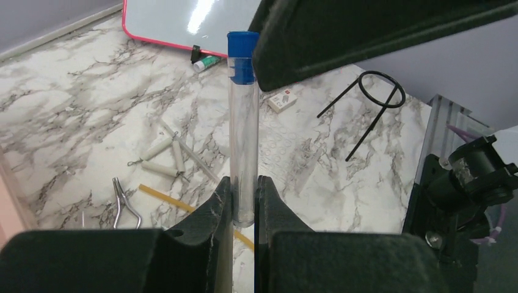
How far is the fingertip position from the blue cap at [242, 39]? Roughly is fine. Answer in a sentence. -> The straight-line distance between the gripper tips and the blue cap at [242, 39] is 8 cm.
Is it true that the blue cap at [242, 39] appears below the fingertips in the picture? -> No.
